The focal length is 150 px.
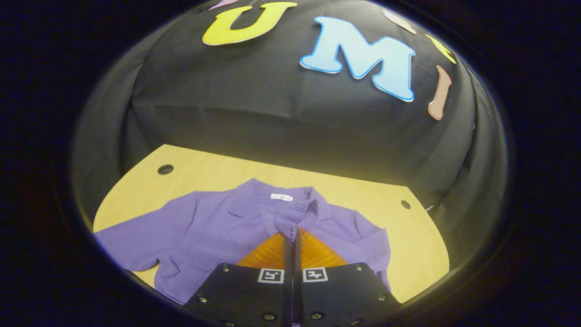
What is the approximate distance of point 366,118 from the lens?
362 millimetres

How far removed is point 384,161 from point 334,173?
20.0 cm

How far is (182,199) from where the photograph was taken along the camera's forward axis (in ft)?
0.78

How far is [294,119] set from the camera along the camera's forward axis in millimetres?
382

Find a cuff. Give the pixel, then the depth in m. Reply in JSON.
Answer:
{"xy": [297, 215], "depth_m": 0.161}

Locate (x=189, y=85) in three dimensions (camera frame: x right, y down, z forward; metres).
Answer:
(-0.334, -0.304, 0.310)

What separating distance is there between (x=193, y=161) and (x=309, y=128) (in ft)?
1.19

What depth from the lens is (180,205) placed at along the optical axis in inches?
8.82

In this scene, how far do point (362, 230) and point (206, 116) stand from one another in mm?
556

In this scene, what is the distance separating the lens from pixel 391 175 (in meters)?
0.49

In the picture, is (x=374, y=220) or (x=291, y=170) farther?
(x=291, y=170)

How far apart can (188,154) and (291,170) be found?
13.85 inches

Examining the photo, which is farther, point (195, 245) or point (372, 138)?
point (372, 138)

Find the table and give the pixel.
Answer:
(408, 235)

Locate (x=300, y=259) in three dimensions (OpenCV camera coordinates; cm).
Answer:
(0.7, 7.3, 8.3)

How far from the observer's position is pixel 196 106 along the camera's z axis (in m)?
0.35

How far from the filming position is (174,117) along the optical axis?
0.37 meters

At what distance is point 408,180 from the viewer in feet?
1.69

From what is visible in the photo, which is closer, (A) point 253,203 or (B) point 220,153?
(A) point 253,203
